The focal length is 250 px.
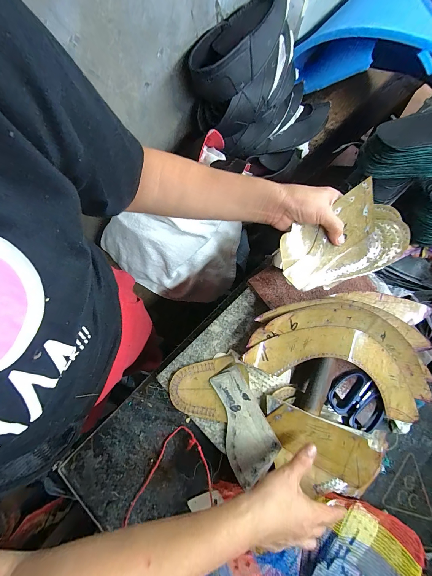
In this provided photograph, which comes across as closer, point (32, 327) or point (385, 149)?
point (32, 327)

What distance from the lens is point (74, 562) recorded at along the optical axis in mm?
211

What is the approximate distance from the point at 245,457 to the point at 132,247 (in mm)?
529

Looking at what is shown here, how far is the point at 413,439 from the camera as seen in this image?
414 mm

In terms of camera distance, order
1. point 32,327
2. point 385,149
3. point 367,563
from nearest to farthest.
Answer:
1. point 32,327
2. point 367,563
3. point 385,149

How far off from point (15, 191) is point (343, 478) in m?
0.494

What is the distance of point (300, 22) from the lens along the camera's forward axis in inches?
30.88

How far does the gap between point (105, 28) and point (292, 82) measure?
0.527 metres

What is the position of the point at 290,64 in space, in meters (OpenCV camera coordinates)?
(0.199, -0.600, 0.672)

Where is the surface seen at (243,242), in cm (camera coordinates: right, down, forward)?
(7.7, -12.6, 70.0)

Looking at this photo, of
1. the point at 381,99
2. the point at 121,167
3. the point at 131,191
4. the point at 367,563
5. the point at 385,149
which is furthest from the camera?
the point at 381,99

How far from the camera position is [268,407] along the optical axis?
37.0cm

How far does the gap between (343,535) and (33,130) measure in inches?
21.91

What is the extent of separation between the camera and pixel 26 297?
0.195 meters

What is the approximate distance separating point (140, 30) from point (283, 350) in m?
0.666

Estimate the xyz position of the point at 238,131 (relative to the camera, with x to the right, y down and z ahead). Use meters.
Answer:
(0.063, -0.435, 0.699)

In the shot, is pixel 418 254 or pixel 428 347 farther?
pixel 418 254

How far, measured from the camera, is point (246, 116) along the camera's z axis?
663 mm

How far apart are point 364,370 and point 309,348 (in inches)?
3.25

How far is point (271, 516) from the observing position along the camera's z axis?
272 mm

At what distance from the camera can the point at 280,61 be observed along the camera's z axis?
25.02 inches

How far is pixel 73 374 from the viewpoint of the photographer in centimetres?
28.3
